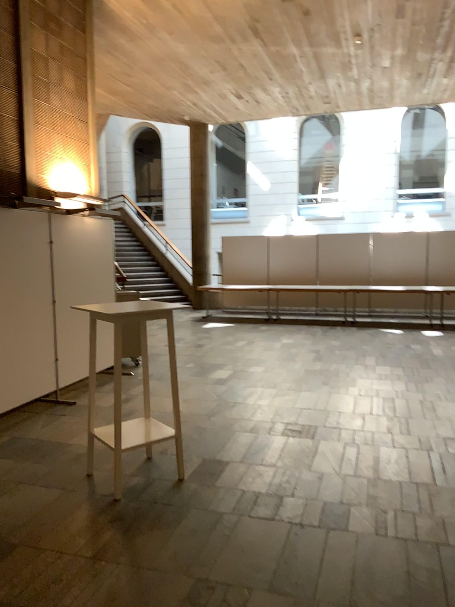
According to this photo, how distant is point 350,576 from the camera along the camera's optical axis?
2.38 metres

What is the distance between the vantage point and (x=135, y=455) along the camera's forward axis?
12.3ft

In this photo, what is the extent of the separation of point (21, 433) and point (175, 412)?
1678mm

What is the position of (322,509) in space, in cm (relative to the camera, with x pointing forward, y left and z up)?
(299, -57, -126)

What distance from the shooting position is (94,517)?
2.92 m

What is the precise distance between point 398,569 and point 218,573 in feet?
2.85

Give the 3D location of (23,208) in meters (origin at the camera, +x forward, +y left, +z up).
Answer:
(4.64, 1.86, 0.81)

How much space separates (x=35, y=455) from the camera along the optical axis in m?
3.81

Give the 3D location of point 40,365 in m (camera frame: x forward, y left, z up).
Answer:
(4.94, 1.82, -0.67)

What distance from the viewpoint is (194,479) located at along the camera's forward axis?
11.2 feet

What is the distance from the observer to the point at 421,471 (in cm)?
350

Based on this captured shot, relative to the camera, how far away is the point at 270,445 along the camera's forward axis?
13.0 ft

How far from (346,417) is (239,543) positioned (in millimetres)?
2185

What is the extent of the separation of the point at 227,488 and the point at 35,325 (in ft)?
8.57

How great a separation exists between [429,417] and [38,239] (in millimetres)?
3987

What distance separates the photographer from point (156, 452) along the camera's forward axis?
379 cm

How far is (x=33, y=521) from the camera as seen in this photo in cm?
288
